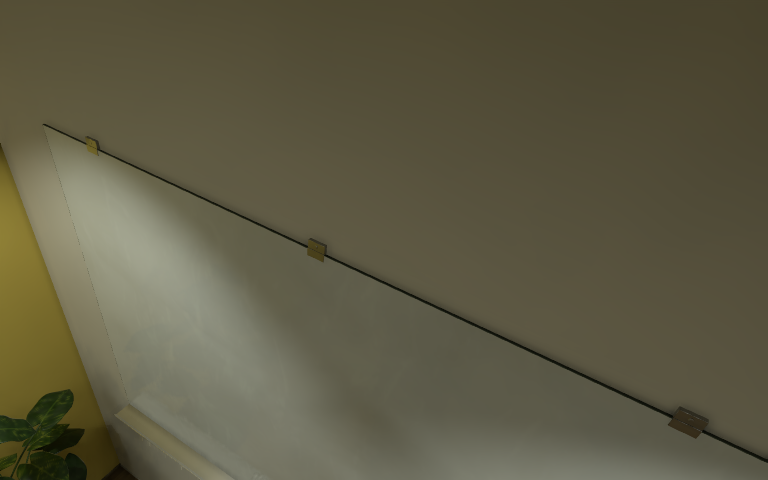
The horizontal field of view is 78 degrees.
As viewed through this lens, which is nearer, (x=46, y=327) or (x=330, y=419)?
(x=330, y=419)

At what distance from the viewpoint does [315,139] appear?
2.693 feet

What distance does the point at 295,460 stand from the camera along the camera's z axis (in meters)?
1.42

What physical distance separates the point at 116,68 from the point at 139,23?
14.6 centimetres

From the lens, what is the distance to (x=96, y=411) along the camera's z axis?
2.19m

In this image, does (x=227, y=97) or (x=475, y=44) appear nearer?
(x=475, y=44)

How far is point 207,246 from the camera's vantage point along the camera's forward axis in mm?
1124

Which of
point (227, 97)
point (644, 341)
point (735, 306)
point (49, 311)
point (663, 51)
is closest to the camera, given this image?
point (663, 51)

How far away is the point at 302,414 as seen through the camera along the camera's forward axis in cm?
127.0

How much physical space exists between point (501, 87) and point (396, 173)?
0.717 feet

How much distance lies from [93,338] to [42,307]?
207mm

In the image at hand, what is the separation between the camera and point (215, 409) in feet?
5.04

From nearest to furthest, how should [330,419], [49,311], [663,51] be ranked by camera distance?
[663,51] < [330,419] < [49,311]

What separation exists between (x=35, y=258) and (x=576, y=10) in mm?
1856

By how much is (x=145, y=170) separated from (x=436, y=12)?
811mm

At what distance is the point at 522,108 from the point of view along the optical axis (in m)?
0.62

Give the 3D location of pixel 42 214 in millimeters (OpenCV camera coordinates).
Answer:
(-1094, -82, 1523)

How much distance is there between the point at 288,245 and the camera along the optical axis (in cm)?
97.5

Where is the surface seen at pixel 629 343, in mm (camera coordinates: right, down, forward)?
(363, 153, 703)

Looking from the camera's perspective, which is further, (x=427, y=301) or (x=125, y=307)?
(x=125, y=307)

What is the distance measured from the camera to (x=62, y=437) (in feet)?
6.34

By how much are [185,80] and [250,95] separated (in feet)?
0.54

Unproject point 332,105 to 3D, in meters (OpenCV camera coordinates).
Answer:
(-0.083, -0.218, 0.771)
